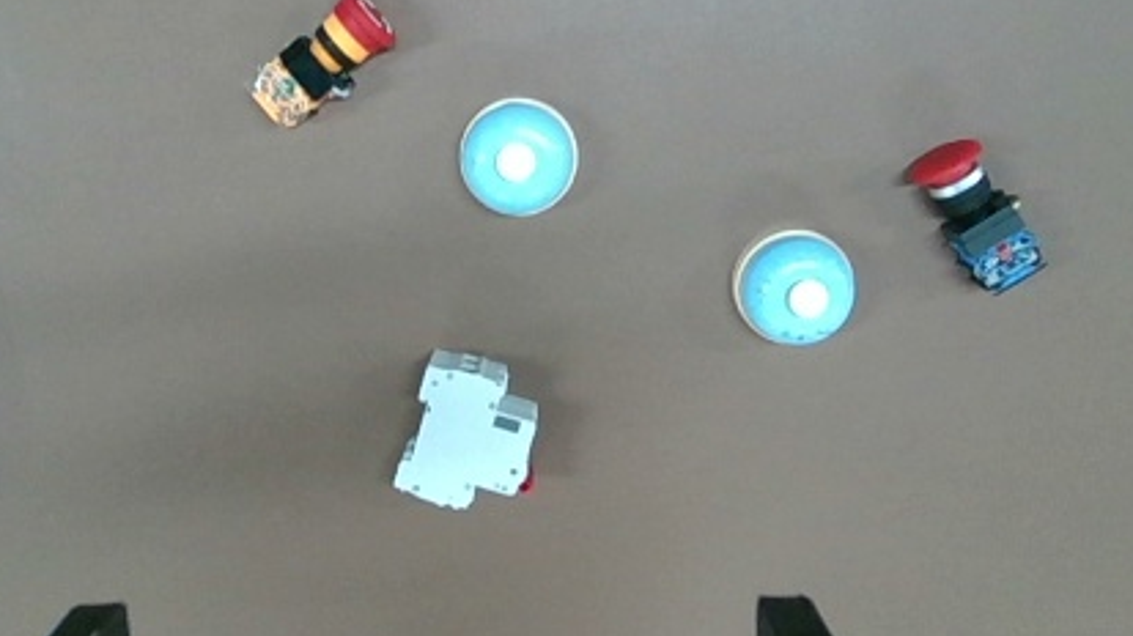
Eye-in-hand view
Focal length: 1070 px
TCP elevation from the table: 431 mm
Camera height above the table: 582 mm
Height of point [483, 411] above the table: 34 mm
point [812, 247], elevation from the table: 24 mm
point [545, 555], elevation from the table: 0 mm
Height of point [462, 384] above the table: 33 mm
